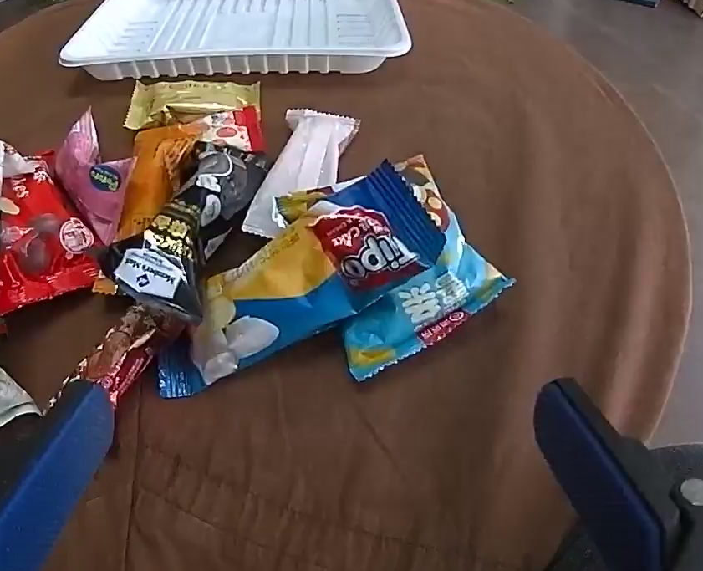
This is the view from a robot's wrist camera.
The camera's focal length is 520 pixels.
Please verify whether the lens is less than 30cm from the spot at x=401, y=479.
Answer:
yes
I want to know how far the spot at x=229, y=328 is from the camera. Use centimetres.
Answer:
20cm
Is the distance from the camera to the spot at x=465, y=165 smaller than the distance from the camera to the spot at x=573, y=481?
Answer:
no
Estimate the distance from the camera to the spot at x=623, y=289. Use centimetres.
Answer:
25cm
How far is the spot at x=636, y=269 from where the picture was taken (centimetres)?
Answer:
26cm
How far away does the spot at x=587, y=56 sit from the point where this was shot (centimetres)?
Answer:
141cm
